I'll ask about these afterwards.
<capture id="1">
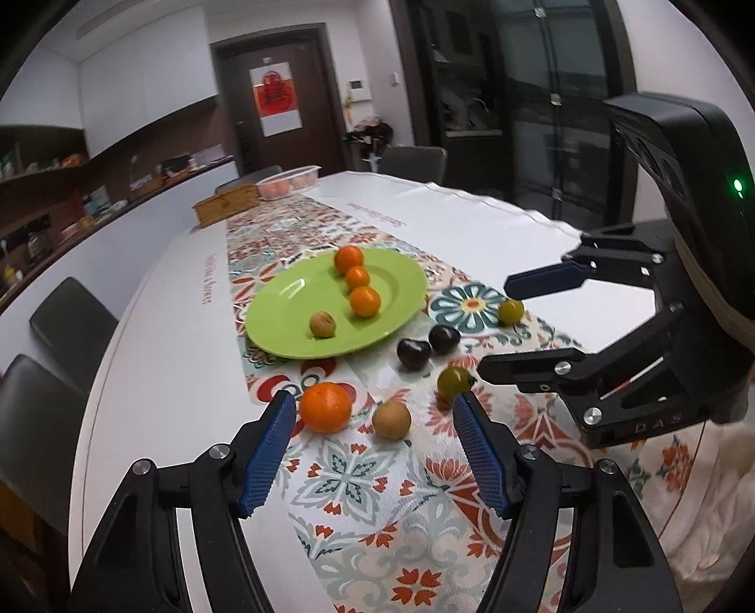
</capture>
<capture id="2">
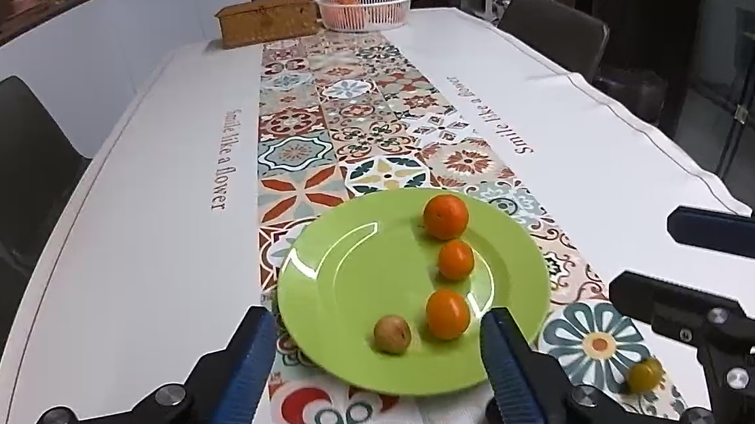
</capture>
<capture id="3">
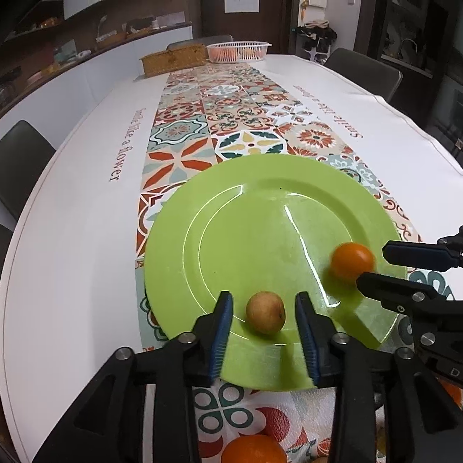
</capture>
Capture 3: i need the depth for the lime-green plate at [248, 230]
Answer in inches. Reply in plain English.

I'd say 7.5 inches.

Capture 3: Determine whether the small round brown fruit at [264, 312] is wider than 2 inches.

no

